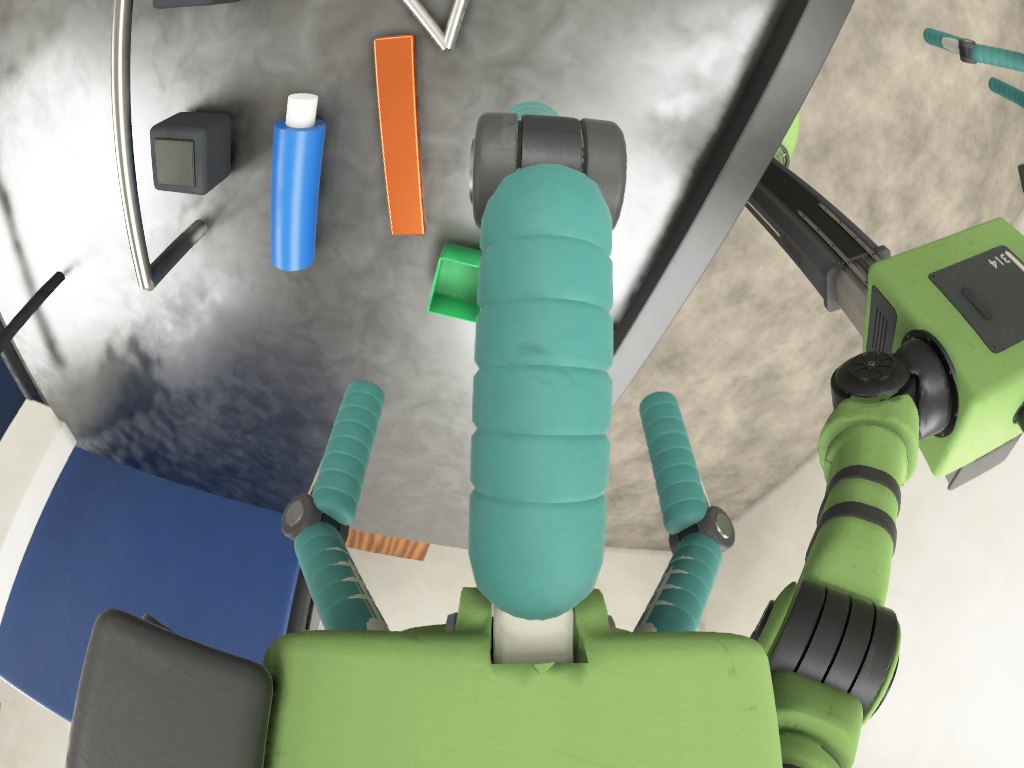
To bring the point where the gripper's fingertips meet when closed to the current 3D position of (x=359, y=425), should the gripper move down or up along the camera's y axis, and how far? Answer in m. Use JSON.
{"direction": "down", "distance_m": 0.029}

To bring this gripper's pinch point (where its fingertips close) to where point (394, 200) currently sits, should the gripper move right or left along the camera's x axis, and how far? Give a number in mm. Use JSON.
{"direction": "left", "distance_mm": 161}

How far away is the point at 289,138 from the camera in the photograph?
0.443m

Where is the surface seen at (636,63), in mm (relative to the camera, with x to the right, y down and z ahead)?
(151, -390, 439)

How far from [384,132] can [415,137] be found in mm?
41

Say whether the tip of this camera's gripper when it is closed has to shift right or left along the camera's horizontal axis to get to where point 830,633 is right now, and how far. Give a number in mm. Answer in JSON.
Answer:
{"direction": "right", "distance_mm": 161}

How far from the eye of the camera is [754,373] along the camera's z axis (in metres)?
2.069

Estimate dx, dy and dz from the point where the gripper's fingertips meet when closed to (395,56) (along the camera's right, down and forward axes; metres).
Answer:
(-0.138, -0.368, 0.291)

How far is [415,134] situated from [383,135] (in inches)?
1.64

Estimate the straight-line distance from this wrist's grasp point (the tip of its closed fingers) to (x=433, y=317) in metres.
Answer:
0.625

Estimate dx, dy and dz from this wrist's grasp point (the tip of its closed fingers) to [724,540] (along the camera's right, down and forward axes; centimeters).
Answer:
(5.8, 6.0, -1.9)

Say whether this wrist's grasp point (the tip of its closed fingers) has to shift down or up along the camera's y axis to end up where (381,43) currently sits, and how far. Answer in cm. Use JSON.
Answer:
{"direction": "up", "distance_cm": 38.1}

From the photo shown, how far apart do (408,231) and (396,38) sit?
26.9 cm

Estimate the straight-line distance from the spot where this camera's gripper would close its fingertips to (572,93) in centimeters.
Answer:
49.0

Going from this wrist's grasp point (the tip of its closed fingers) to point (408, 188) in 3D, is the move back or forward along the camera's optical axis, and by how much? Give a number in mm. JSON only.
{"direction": "forward", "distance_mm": 421}

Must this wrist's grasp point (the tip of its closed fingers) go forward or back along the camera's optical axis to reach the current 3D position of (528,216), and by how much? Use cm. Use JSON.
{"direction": "back", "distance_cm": 9.1}

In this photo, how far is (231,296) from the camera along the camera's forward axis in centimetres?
68.8

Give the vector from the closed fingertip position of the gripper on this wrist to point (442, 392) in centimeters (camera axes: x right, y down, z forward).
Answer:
(-13.6, 3.2, 73.5)

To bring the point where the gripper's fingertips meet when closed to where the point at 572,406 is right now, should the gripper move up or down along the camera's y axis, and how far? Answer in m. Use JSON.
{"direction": "down", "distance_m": 0.018}

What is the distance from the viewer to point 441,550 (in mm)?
3117
